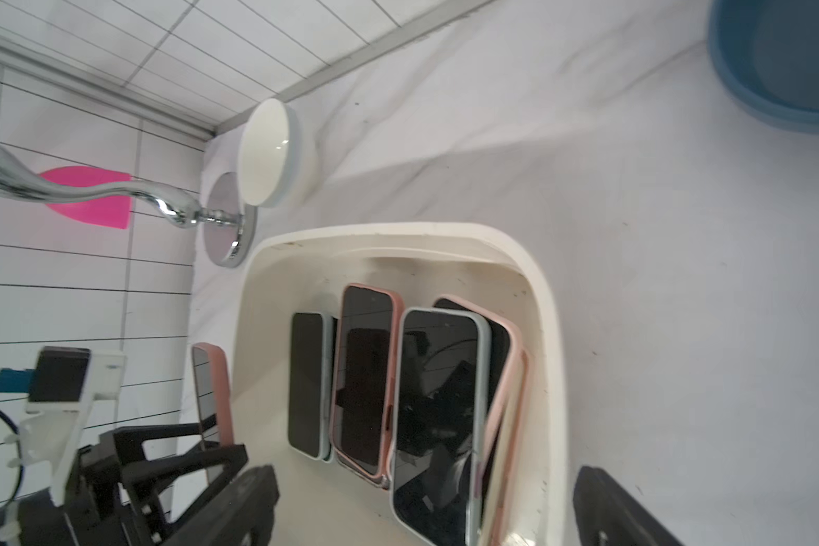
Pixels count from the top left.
Prompt: Teleop check — nudging the hand 50 cm forward, would it still be short of the top pink-cased phone seen at (391, 294)?
Response: no

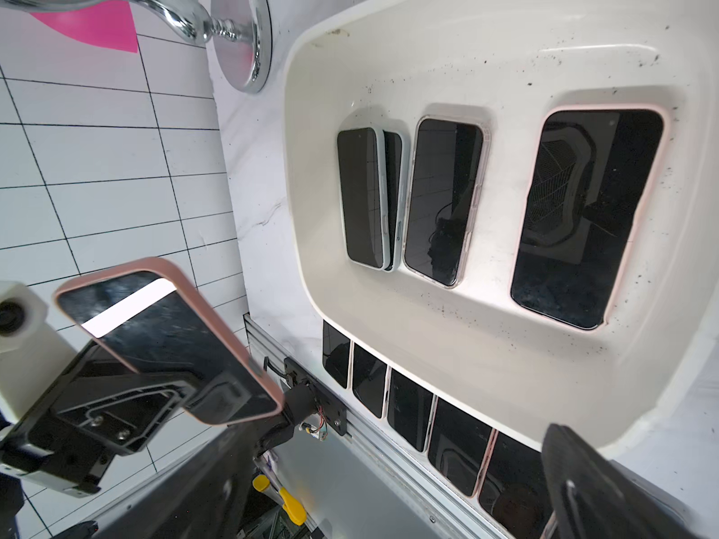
Prompt: Teleop check — nudging the hand 10 cm forward, would it still be short of the phone seen at (139, 307)?
Response: no

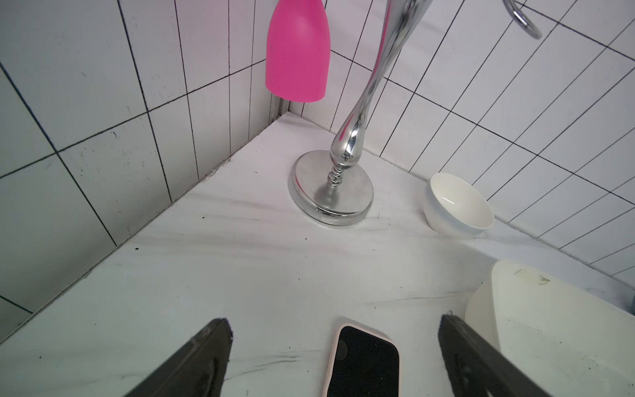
Prompt: Teleop check — nudging the hand 5.2 cm forward, would it still be short of the phone?
Response: yes

